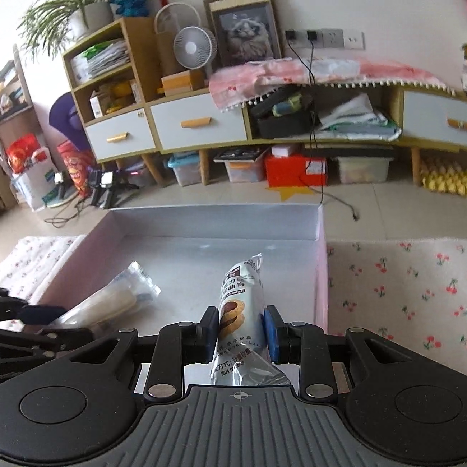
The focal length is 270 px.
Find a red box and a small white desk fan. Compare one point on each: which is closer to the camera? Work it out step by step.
Red box: pixel (295, 168), depth ≈ 94.2 cm
Small white desk fan: pixel (190, 47), depth ≈ 80.8 cm
Depths: 80.8 < 94.2
Answer: small white desk fan
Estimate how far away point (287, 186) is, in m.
0.995
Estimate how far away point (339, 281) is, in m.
0.232
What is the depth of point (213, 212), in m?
0.281
